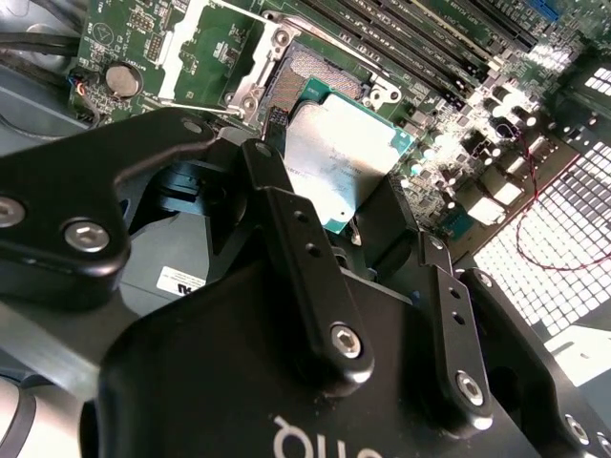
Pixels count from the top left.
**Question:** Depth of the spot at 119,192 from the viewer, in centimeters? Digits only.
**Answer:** 8.0

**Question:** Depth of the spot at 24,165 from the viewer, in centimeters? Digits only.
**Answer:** 6.9

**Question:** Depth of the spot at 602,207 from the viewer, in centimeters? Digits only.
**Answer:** 21.6

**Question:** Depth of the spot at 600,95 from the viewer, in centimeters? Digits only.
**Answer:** 22.7

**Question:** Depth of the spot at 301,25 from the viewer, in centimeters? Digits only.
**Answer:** 22.7

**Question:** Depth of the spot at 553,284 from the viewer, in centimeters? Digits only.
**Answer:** 22.4

